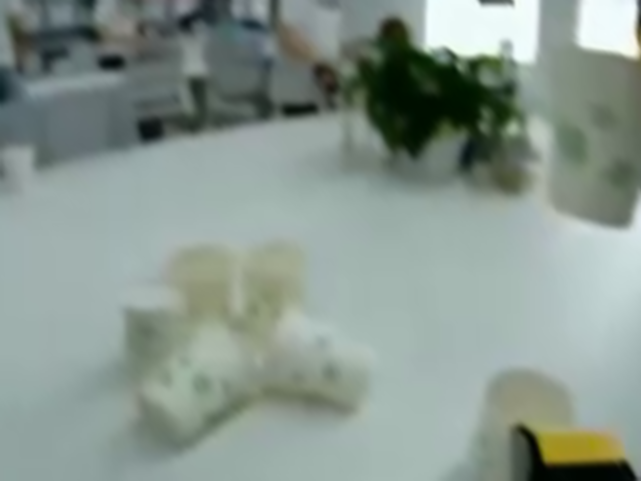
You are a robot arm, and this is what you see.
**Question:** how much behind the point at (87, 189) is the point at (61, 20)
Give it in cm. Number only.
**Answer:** 308.5

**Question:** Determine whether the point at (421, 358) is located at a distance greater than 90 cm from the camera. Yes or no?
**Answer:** no

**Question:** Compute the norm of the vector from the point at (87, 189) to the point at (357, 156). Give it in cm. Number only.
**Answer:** 63.0

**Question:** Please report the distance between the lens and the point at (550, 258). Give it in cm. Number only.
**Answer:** 68.1

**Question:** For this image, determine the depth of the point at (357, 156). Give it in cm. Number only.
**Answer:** 111.4

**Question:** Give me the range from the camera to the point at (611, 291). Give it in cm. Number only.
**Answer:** 59.4

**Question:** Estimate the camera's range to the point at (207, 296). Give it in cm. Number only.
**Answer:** 41.7

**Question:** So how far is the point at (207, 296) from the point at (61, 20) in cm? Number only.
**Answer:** 496.4

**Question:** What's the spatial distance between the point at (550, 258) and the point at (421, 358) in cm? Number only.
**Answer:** 36.1

